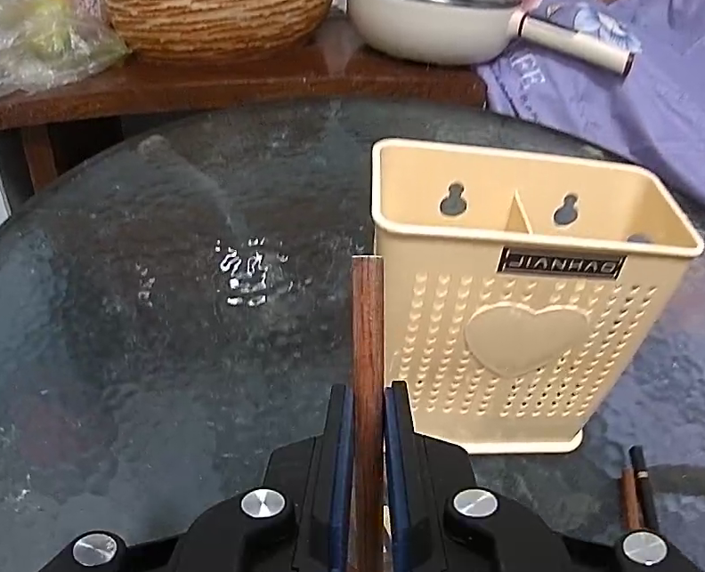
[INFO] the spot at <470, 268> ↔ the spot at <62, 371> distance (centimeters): 27
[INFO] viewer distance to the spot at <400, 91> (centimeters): 75
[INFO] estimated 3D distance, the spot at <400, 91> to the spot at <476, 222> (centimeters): 54
